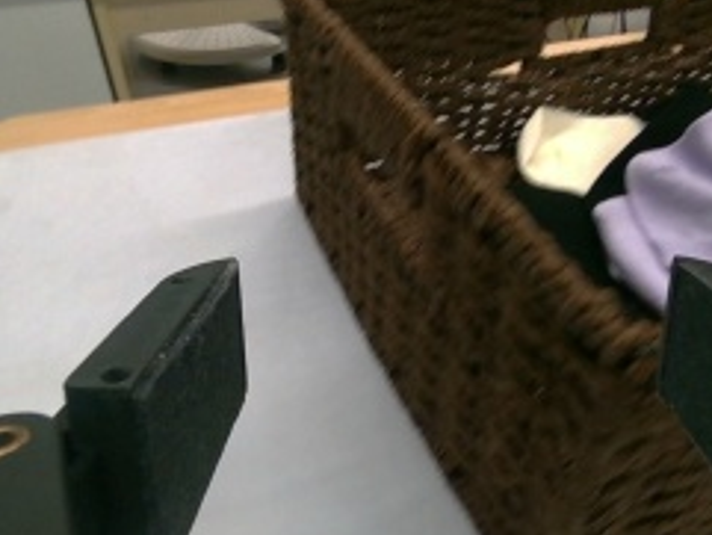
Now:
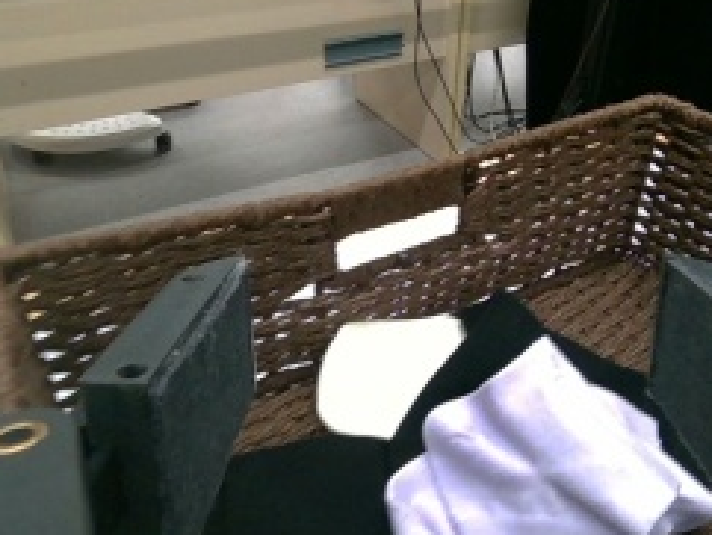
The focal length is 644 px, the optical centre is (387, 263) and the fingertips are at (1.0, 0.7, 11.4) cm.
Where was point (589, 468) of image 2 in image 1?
out of view
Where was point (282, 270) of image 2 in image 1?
[498, 41]
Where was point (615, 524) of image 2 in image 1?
out of view
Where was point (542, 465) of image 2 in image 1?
out of view
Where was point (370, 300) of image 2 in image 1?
[566, 86]
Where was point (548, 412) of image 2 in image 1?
out of view
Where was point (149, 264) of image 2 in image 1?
[398, 9]
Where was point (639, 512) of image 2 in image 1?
out of view
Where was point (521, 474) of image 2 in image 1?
out of view
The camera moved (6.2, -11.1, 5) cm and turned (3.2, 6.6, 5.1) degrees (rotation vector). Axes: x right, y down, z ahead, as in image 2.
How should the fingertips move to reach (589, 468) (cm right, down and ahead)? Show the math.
Match in image 1: out of view, so can't triangulate
Depth by eye ≈ 24.9 cm
Right of the camera = (x - centre x) × depth / focal length = (589 - 387) × 24.9 / 644 = 7.8 cm
Down from the camera = (y - centre y) × depth / focal length = (468 - 263) × 24.9 / 644 = 7.9 cm
From the fingertips = (right, down, depth) - fingertips = (7.8, 7.9, 24.9) - (1.0, 0.7, 11.4) = (6.8, 7.2, 13.5) cm
Would closing now pinch that exact spot? no
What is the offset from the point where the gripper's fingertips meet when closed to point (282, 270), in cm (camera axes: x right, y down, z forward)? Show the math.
Match in image 1: (498, 41)
Lens distortion: small
With the camera's turn undone = (498, 41) rotated by (-3.2, -6.6, -5.1) degrees = (404, 77)
Shift in y = 77 - 270 = -193 px
Pixels from centre = 77 - 263 = -186 px
Depth = (focal length × move down - pixels from centre × move ahead) / shift = (644 × (-11.1) - (-186) × 5) / (-193) = (-7148.4 - (-930)) / (-193) = -6218.4 / (-193) = 32.2 cm
Right of the camera = (x - centre x) × depth / focal length = (282 - 387) × 32.2 / 644 = -5.3 cm
Down from the camera = (y - centre y) × depth / focal length = (270 - 263) × 32.2 / 644 = 0.4 cm
From the fingertips = (right, down, depth) - fingertips = (-5.3, 0.4, 32.2) - (1.0, 0.7, 11.4) = (-6.3, -0.3, 20.8) cm
Would closing now pinch that exact spot? no
